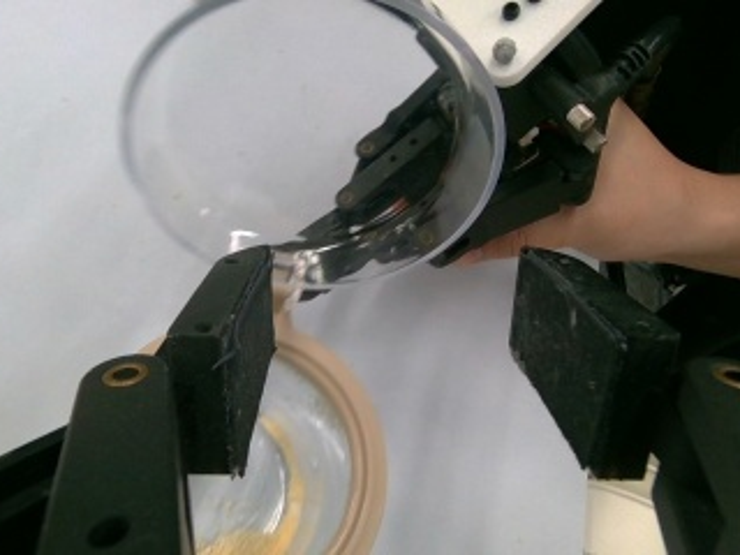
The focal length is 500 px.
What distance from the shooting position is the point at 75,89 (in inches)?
10.26

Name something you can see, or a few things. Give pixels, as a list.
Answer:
- lid (317, 128)

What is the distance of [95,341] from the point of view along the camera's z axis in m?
0.21

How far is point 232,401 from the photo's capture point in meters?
0.08

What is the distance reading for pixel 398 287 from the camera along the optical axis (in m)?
0.28

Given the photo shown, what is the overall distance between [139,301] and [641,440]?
0.21 meters

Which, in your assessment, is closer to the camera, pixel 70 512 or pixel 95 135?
pixel 70 512

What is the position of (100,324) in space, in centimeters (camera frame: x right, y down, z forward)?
(-11.8, 2.1, 21.4)

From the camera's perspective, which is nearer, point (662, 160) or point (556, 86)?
point (556, 86)

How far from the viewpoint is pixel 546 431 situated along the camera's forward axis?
10.74 inches

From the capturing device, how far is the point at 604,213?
0.672 feet

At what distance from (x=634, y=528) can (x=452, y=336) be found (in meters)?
0.14

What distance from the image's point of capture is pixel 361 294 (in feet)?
0.88

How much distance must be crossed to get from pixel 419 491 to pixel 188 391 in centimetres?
18.8

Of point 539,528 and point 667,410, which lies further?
point 539,528

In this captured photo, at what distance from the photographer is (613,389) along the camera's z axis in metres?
0.07

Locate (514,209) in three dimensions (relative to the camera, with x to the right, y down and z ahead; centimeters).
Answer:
(4.9, -2.3, 17.5)

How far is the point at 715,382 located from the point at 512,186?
0.368ft
